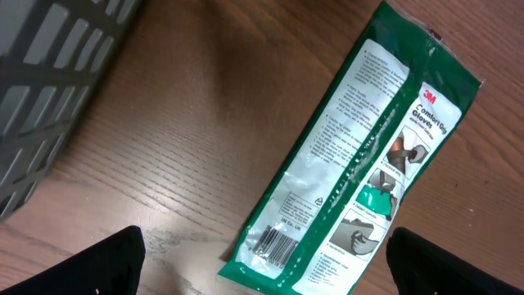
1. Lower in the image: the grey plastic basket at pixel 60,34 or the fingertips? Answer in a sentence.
The fingertips are lower in the image.
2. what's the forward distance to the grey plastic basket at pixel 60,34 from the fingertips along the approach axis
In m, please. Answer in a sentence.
The forward distance from the fingertips along the approach axis to the grey plastic basket at pixel 60,34 is 0.052 m.
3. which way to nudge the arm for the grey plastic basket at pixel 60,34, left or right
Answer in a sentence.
To grasp the grey plastic basket at pixel 60,34, the jaws have to slide left.
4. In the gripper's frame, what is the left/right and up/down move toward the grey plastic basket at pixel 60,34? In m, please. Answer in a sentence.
To line the gripper up with the grey plastic basket at pixel 60,34 in its own frame, it should move 0.087 m to the left and 0.066 m up.
